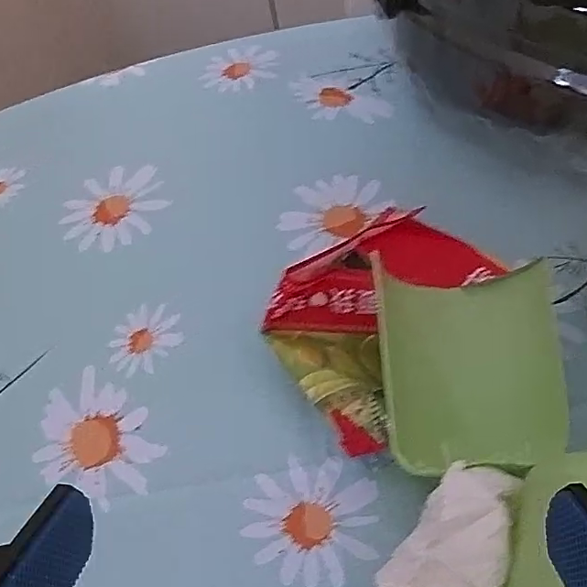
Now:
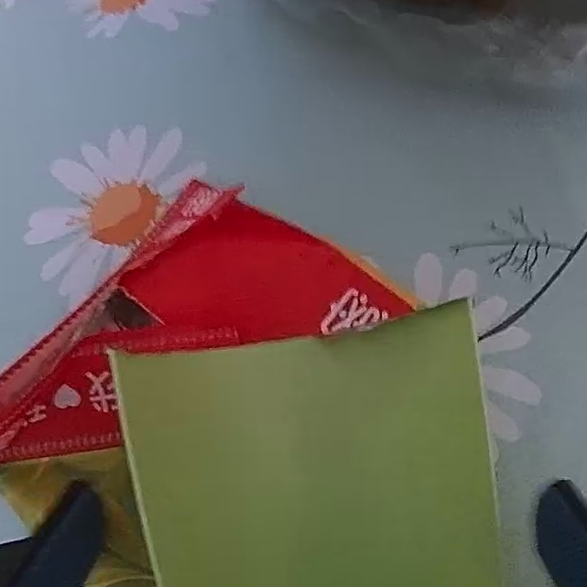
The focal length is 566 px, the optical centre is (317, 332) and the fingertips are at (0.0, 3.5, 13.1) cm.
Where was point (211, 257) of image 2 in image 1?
[401, 243]
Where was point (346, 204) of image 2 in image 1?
[475, 230]
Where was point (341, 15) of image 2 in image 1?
[471, 125]
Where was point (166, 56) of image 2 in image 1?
[366, 137]
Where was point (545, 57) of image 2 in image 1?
out of view
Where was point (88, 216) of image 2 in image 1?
[321, 219]
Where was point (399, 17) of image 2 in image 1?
[509, 129]
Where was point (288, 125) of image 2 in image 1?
[442, 184]
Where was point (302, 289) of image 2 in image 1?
[453, 266]
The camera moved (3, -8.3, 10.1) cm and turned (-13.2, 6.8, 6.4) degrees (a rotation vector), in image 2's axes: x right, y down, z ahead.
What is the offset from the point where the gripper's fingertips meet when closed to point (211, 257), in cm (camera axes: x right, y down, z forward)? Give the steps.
Match in image 1: (401, 243)
Lens distortion: small
Without the rotation = (401, 243) rotated by (13.2, -6.8, -6.4) degrees = (318, 98)
Shift in y = 98 - 257 = -159 px
Pixels from centre = 98 - 332 = -234 px
Depth = (focal length × move down - pixels from centre × move ahead) / shift = (566 × (-8.3) - (-234) × 10.1) / (-159) = (-4697.8 - (-2363.4)) / (-159) = -2334.4 / (-159) = 14.7 cm
Right of the camera = (x - centre x) × depth / focal length = (211 - 317) × 14.7 / 566 = -2.8 cm
Down from the camera = (y - centre y) × depth / focal length = (257 - 332) × 14.7 / 566 = -1.9 cm
From the fingertips = (right, down, depth) - fingertips = (-2.8, -1.9, 14.7) - (0.0, 3.5, 13.1) = (-2.8, -5.4, 1.6) cm
Between the fingers? no
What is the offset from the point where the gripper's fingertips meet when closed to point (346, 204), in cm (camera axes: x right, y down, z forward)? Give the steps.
Match in image 1: (475, 230)
Lens distortion: small
Without the rotation = (475, 230) rotated by (13.2, -6.8, -6.4) degrees = (393, 77)
Shift in y = 77 - 204 = -127 px
Pixels from centre = 77 - 332 = -255 px
Depth = (focal length × move down - pixels from centre × move ahead) / shift = (566 × (-8.3) - (-255) × 10.1) / (-127) = (-4697.8 - (-2575.5)) / (-127) = -2122.3 / (-127) = 16.7 cm
Right of the camera = (x - centre x) × depth / focal length = (346 - 317) × 16.7 / 566 = 0.9 cm
Down from the camera = (y - centre y) × depth / focal length = (204 - 332) × 16.7 / 566 = -3.8 cm
From the fingertips = (right, down, depth) - fingertips = (0.9, -3.8, 16.7) - (0.0, 3.5, 13.1) = (0.9, -7.3, 3.6) cm
Between the fingers? no
